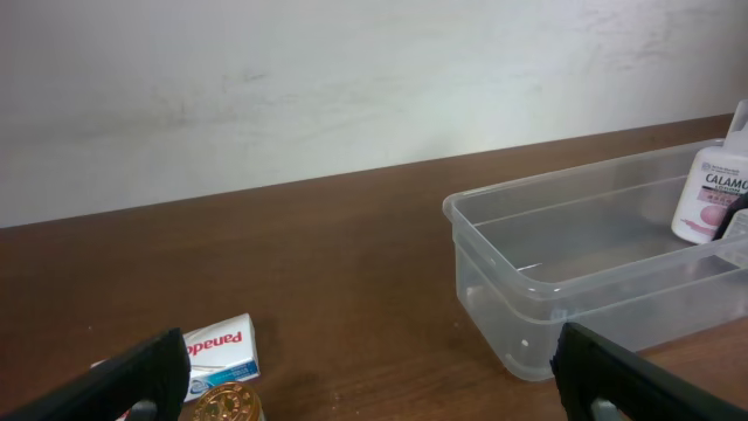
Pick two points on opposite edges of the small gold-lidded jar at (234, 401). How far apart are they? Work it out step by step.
Physical span ≈ 3.8 cm
Opposite edges: (198, 401), (260, 401)
Apparent span = 260 − 198 = 62 px
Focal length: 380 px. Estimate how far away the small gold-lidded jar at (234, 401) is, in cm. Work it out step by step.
Depth = focal length × physical span / apparent span = 380 × 3.8 / 62 = 23.3 cm
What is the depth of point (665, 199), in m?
0.386
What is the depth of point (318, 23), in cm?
52.5
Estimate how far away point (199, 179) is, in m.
0.590
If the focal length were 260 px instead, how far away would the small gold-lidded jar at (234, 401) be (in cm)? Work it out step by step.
Depth = focal length × physical span / apparent span = 260 × 3.8 / 62 = 15.9 cm
